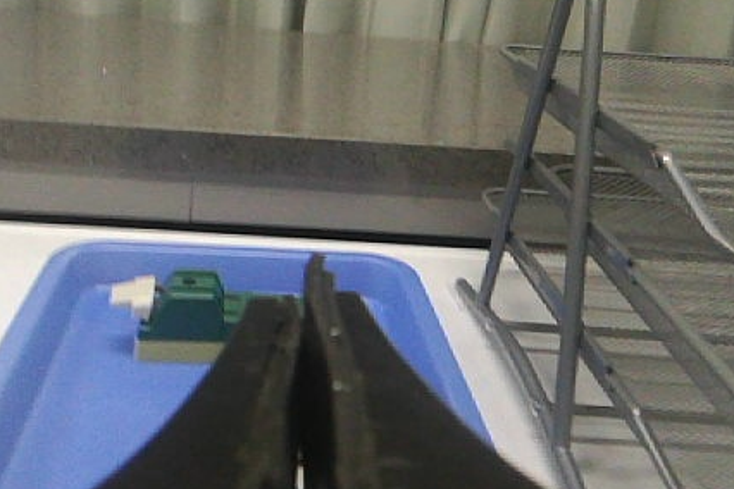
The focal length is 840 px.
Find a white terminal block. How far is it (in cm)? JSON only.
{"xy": [133, 293], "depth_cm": 52.5}
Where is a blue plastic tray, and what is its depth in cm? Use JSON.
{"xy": [64, 405], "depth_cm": 47.5}
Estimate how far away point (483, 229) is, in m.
0.738
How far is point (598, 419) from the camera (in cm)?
51.1
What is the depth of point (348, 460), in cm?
7.6
